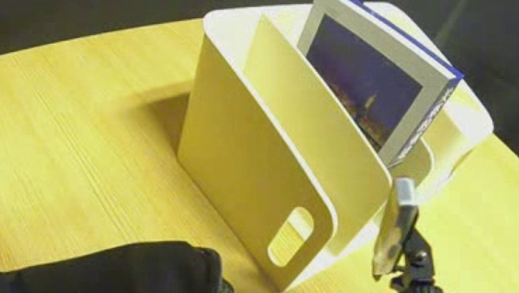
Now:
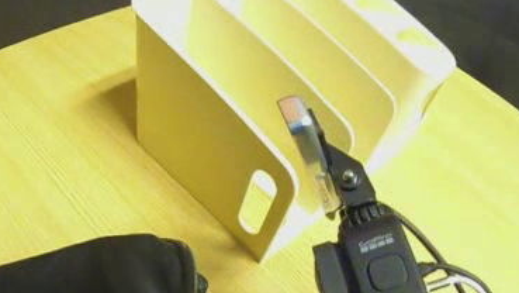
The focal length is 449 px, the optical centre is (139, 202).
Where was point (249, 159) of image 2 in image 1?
[292, 196]
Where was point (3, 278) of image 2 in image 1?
[41, 276]
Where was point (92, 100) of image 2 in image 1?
[136, 109]
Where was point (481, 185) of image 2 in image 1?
[493, 247]
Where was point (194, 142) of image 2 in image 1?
[238, 168]
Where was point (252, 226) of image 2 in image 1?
[280, 259]
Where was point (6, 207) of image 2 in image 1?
[38, 203]
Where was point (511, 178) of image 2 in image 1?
out of view
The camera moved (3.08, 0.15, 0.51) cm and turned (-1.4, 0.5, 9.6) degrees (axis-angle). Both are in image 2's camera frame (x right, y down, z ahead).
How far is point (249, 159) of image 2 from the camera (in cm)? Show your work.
Match in image 1: (292, 196)
Lens distortion: too large to triangulate
Depth ≈ 36.0 cm
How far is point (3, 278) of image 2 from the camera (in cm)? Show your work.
Match in image 1: (41, 276)
Lens distortion: too large to triangulate
Depth ≈ 30.9 cm
